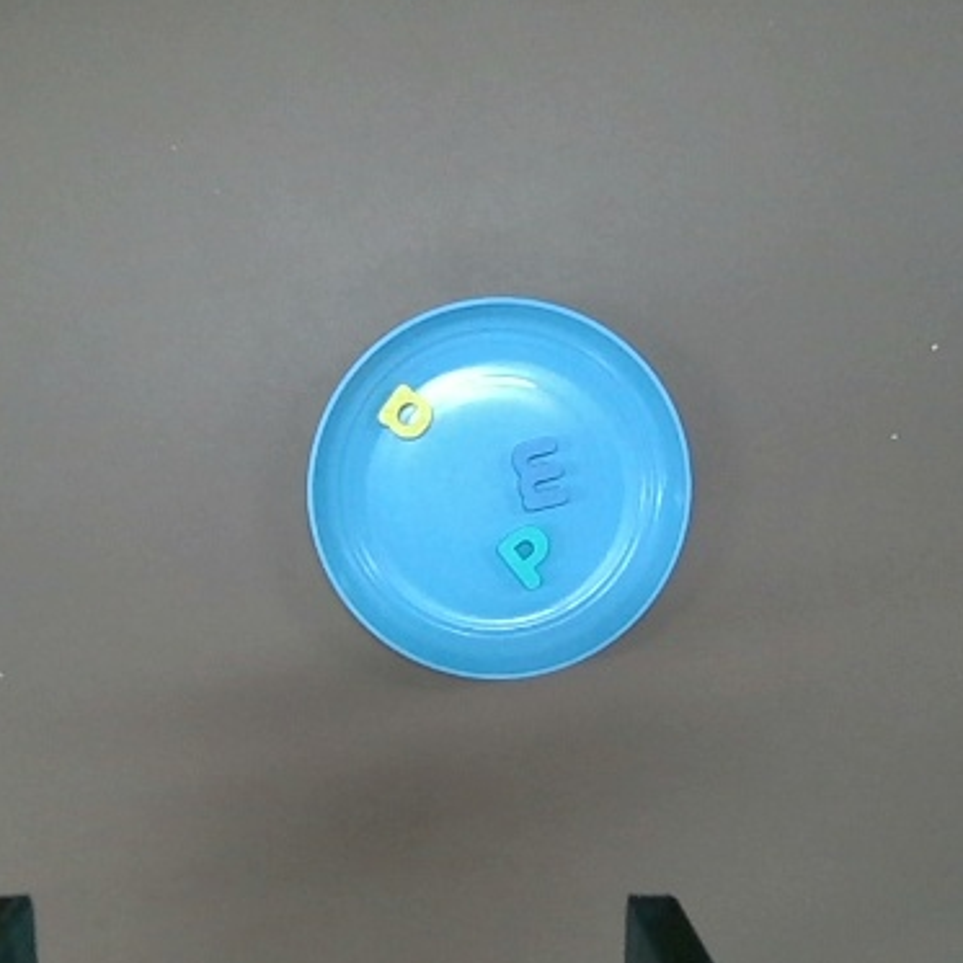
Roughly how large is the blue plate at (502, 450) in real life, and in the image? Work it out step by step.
Physical size ≈ 19.8 cm
Edges: (308, 489), (690, 489)
Apparent size = 690 − 308 = 382 px
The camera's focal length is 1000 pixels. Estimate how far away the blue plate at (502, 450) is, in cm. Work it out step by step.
Depth = focal length × physical size / apparent size = 1000 × 19.8 / 382 = 51.8 cm
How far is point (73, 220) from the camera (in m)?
0.530
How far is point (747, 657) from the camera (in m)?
0.548
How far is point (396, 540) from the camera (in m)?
0.537
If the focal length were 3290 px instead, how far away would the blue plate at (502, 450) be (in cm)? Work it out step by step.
Depth = focal length × physical size / apparent size = 3290 × 19.8 / 382 = 170.5 cm
